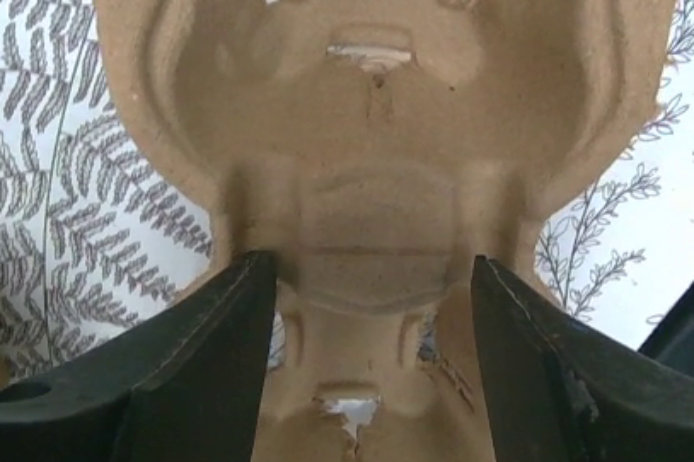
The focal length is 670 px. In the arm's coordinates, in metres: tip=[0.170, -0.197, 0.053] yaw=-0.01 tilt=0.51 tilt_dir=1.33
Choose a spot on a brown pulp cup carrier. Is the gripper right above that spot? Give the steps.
Brown pulp cup carrier: at (393, 31)
Spot straight below the gripper: (372, 271)
Error right in the picture ≈ 0.009 m
Error up in the picture ≈ 0.047 m
Picture right, in the arm's axes = (cos(yaw), sin(yaw)) = (cos(-0.01), sin(-0.01)) = (1.000, -0.010)
Picture up, in the arm's axes = (-sin(yaw), cos(yaw)) = (0.010, 1.000)
Move = error right × picture right + error up × picture up = 0.009 × (1.000, -0.010) + 0.047 × (0.010, 1.000) = (0.009, 0.047) m
New position = tip + move = (0.170, -0.197) + (0.009, 0.047) = (0.179, -0.150) m
Distance to move = √(0.009² + 0.047²) = 0.048 m
Lined up (within 0.02 m)? 0.048 ≥ 0.02, so no
